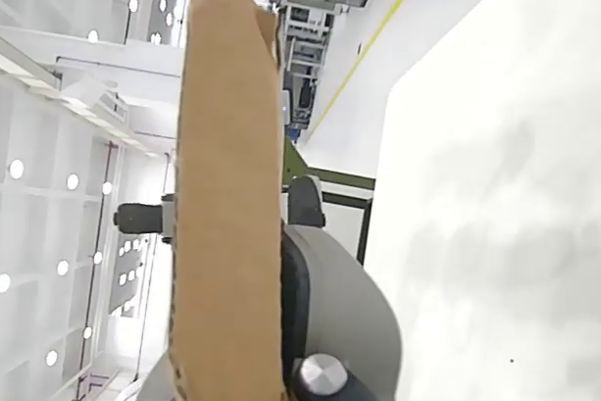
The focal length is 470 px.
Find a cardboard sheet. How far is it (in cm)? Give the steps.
Position in the image: (225, 238)
Endpoints: (175, 217), (279, 215)
Apparent size = √((279 − 175)² + (217 − 215)²) = 104 px
True size ≈ 1.8 cm
Depth = focal length × true size ÷ apparent size = 470 × 1.8 ÷ 104 = 8.1 cm
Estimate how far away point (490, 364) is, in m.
0.370
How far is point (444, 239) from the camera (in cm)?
48.7
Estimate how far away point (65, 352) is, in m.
6.803
